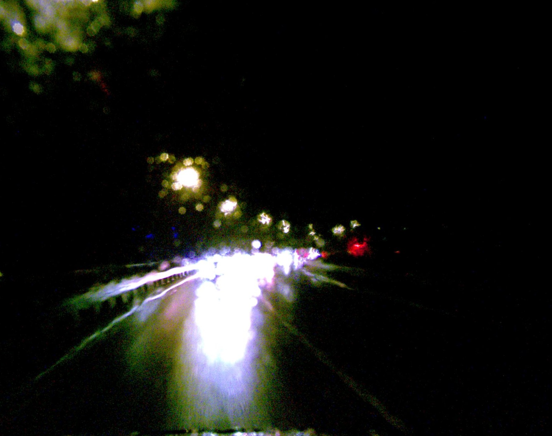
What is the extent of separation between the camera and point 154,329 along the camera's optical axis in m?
7.18

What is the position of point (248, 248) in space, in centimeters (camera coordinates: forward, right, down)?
(7611, -573, 655)

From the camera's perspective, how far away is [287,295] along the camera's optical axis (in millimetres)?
13459

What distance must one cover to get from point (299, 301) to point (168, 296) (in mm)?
5193

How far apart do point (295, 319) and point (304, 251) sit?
181 feet

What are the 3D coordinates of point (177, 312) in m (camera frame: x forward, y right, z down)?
(9.40, -2.76, 2.70)

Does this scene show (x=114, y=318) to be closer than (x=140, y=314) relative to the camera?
Yes

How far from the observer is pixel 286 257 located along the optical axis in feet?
246

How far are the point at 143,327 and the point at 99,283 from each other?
30.4 feet

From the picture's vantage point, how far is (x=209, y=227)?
3030 inches

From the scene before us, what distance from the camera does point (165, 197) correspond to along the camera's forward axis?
103 feet

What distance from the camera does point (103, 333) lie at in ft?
21.1

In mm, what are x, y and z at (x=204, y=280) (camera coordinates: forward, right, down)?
(20719, -4280, 3789)

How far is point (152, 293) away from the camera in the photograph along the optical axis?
1307 cm

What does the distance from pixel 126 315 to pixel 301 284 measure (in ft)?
34.6

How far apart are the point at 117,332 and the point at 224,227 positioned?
72423mm

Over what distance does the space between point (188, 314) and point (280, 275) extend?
15635 mm

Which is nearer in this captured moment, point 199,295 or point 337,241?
point 199,295

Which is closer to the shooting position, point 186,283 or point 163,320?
point 163,320

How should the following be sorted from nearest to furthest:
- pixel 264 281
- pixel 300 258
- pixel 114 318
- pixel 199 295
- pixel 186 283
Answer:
pixel 114 318 < pixel 199 295 < pixel 186 283 < pixel 264 281 < pixel 300 258

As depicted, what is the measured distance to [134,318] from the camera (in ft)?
27.2

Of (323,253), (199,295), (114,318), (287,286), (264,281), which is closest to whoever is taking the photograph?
(114,318)

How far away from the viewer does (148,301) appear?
11047 mm
